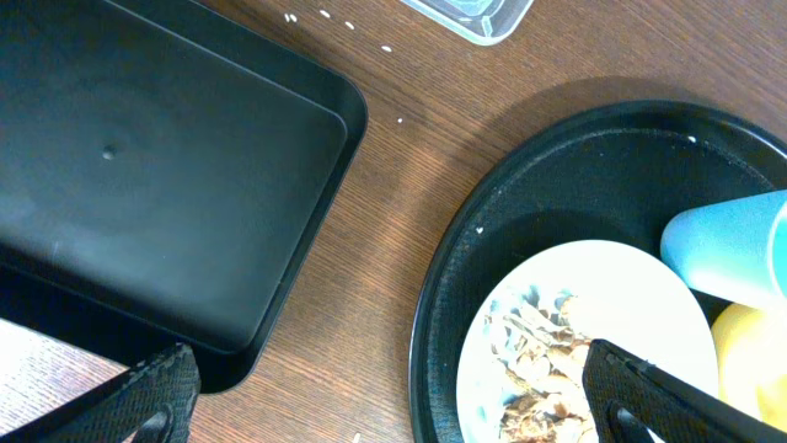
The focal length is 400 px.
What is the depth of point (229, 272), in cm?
24.7
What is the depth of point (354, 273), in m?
0.261
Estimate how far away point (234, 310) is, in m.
0.247
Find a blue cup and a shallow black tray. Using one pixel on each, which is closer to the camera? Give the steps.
Blue cup: at (726, 238), depth ~ 23.5 cm
Shallow black tray: at (641, 160), depth ~ 29.3 cm
Comparison: 23.5 < 29.3
Closer to the camera: blue cup
